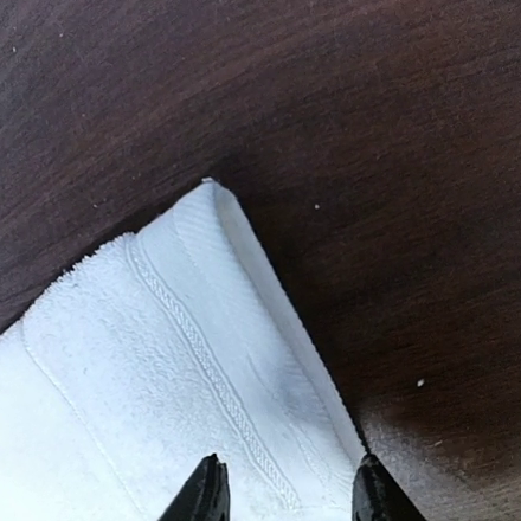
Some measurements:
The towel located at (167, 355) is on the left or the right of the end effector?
left

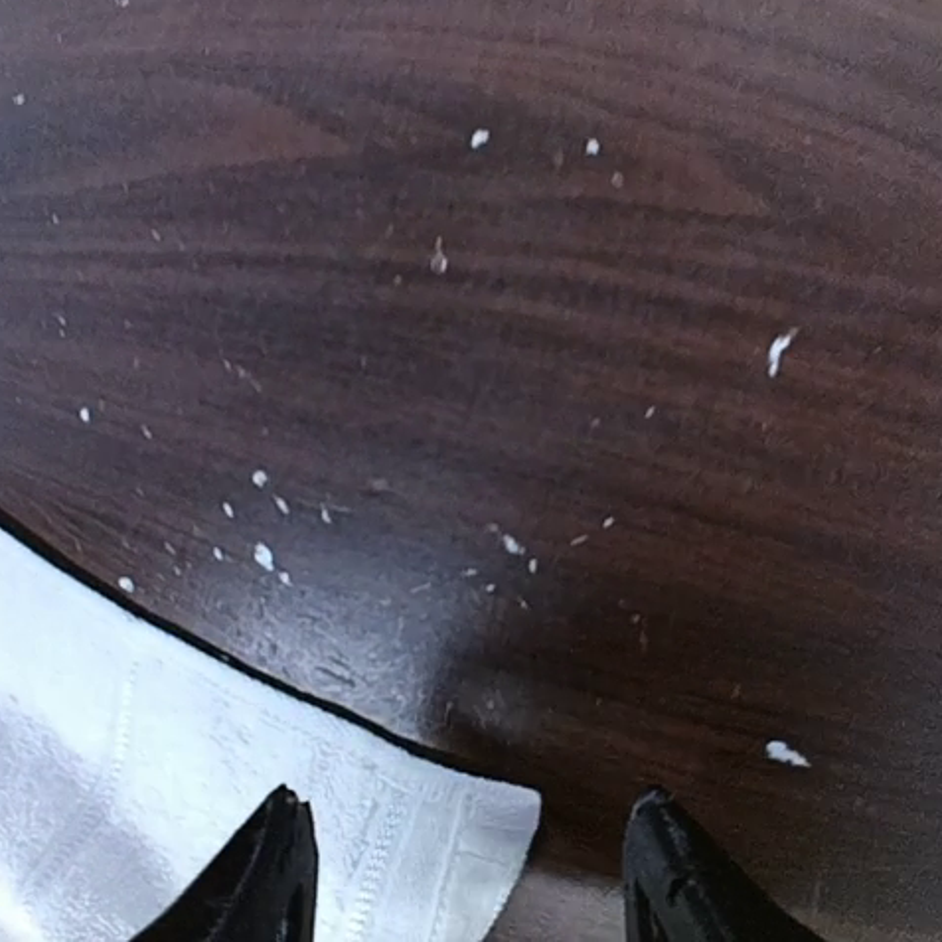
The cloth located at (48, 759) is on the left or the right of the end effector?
left

